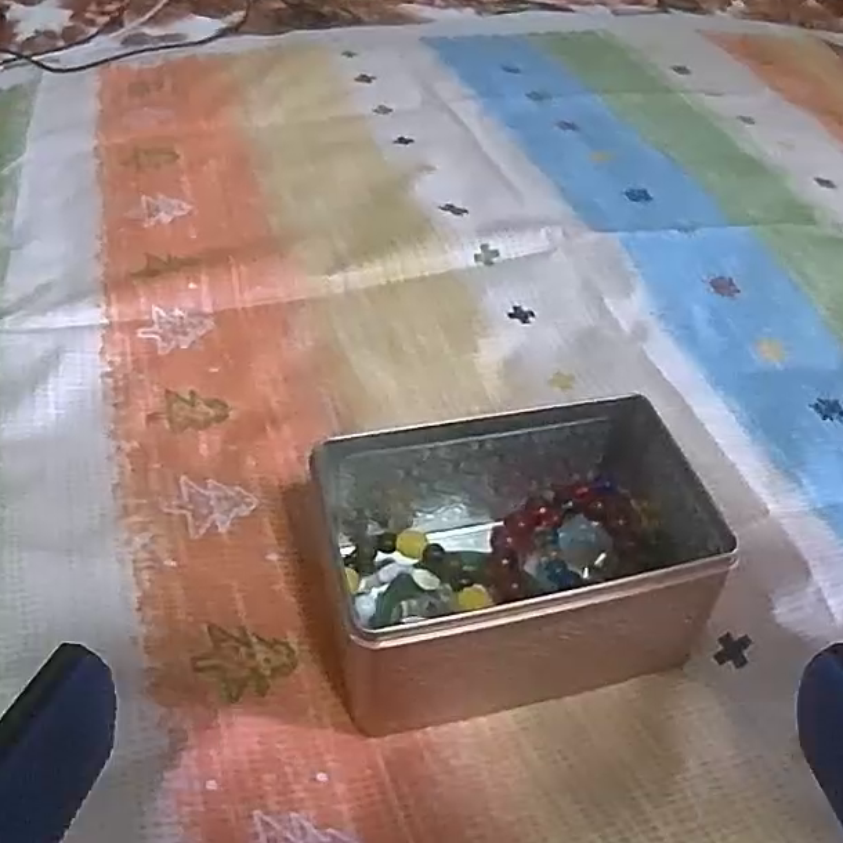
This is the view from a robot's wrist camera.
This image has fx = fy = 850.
In this image, is the metal tin narrower than 0.2 meters? Write 1 for yes and 0 for no. 1
depth of the metal tin 0.348 meters
